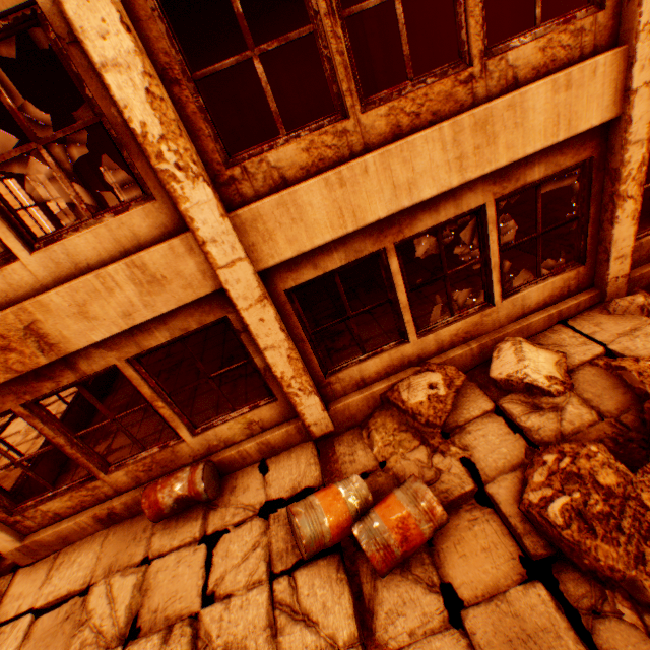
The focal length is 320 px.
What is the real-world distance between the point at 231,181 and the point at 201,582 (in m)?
4.64

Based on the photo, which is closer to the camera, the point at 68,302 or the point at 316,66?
the point at 68,302

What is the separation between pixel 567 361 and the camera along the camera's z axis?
449 cm

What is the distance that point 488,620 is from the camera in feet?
9.43

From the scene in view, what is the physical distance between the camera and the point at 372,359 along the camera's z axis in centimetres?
486

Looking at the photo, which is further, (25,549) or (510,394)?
(25,549)

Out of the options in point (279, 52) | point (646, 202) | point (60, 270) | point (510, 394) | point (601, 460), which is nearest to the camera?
point (601, 460)

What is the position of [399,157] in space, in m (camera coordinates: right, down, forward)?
(0.80, -1.79, 3.48)

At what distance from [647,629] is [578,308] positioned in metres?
3.97

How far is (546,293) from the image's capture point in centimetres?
498

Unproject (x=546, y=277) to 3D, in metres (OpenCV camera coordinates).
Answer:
(3.36, -0.71, 4.91)

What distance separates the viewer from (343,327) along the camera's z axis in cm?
664

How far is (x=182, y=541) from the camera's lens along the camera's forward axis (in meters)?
4.42

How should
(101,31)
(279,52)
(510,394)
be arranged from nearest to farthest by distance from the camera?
(101,31)
(510,394)
(279,52)

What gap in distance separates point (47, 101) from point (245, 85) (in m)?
4.72

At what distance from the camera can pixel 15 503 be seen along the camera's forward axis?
4777 millimetres

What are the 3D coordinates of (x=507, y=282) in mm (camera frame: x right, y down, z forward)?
(3344, -773, 5961)

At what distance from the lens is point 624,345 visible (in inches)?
170

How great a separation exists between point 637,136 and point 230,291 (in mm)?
5164

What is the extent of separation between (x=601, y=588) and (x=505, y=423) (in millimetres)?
1755

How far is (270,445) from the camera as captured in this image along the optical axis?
5.05 meters

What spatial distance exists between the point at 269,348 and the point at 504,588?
340 centimetres
